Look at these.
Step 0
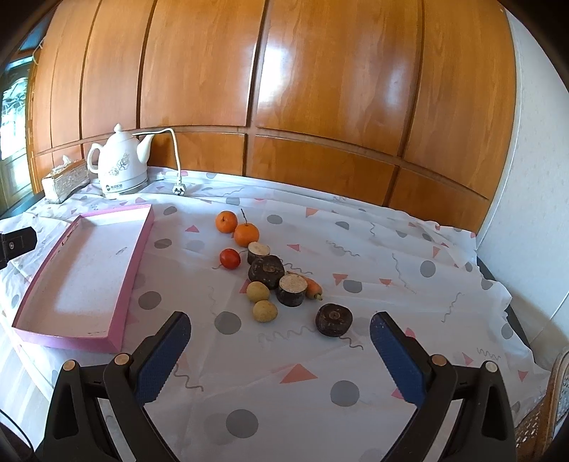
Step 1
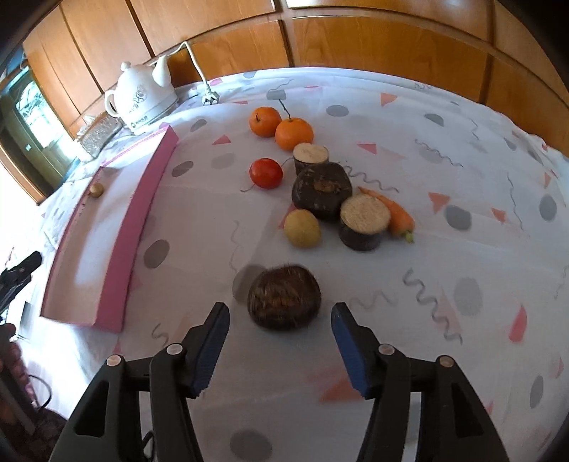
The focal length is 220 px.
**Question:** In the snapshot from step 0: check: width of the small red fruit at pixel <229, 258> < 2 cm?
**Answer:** no

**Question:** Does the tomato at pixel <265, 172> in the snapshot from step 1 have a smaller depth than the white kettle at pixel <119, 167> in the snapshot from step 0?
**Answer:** yes

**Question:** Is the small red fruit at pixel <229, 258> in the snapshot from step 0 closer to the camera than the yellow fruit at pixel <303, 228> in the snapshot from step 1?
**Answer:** no

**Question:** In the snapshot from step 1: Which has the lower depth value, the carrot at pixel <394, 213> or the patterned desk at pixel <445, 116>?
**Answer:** the carrot

